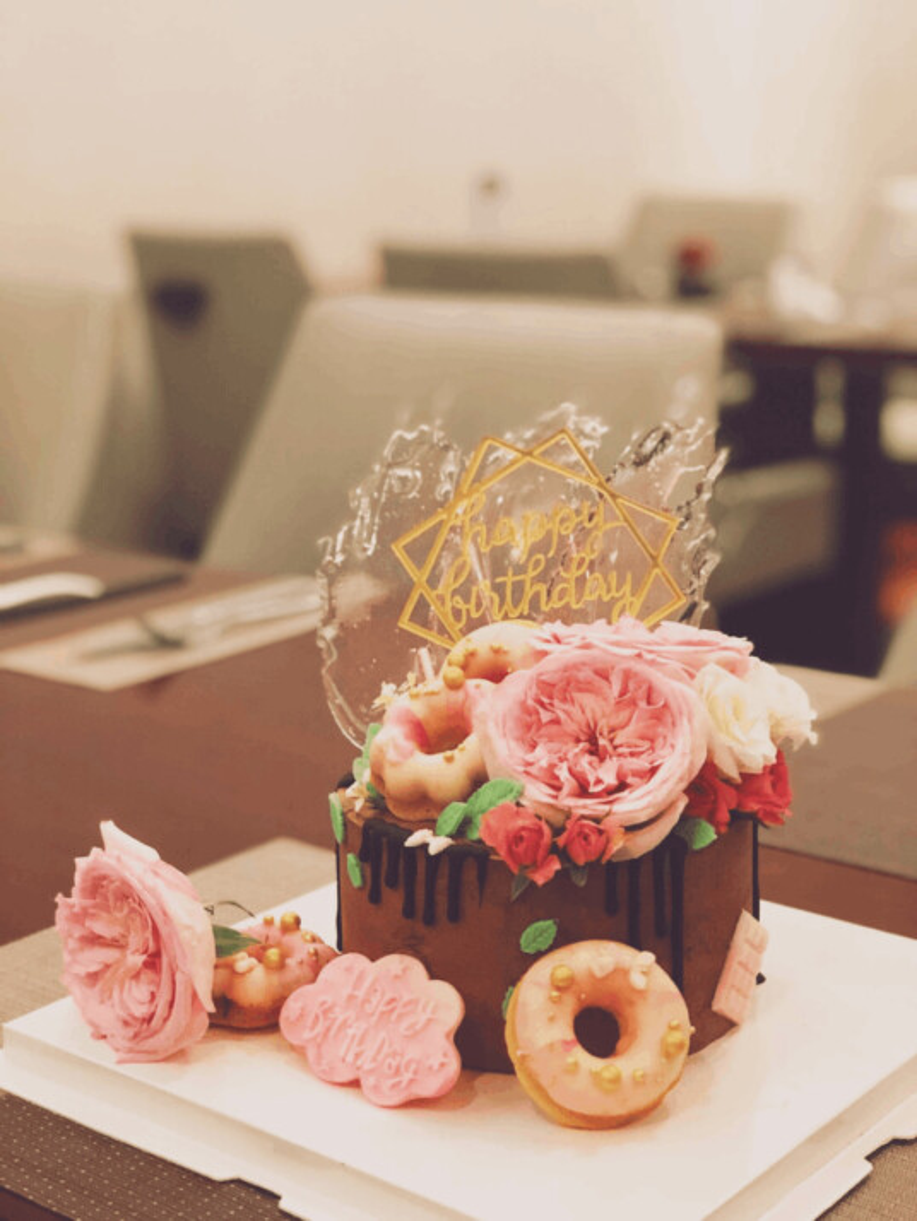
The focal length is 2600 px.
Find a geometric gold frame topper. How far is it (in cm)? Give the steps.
Pixel: (536, 546)
Opposite edges: (399, 560), (673, 532)
Apparent span = sqrt((673 - 399)^2 + (560 - 532)^2) = 275 px
True span: about 11.0 cm
Depth = focal length * true span / apparent span = 2600 * 11.0 / 275 = 104.0 cm
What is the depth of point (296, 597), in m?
1.72
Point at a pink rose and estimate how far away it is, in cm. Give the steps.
Pixel: (136, 949)
Opposite edges: (108, 823), (161, 1059)
Apparent span = sqrt((161 - 108)^2 + (1059 - 823)^2) = 242 px
True span: about 8.4 cm
Depth = focal length * true span / apparent span = 2600 * 8.4 / 242 = 90.2 cm
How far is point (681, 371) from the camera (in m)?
1.94
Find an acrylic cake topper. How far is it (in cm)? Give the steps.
Pixel: (510, 546)
Opposite edges: (325, 607), (715, 474)
Apparent span = sqrt((715 - 325)^2 + (607 - 474)^2) = 412 px
True span: about 16.9 cm
Depth = focal length * true span / apparent span = 2600 * 16.9 / 412 = 106.7 cm
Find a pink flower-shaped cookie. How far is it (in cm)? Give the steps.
Pixel: (378, 1028)
Opposite edges: (288, 1001), (457, 1052)
Apparent span = sqrt((457 - 288)^2 + (1052 - 1001)^2) = 177 px
True span: about 6.1 cm
Depth = focal length * true span / apparent span = 2600 * 6.1 / 177 = 89.6 cm
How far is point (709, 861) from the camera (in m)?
0.91
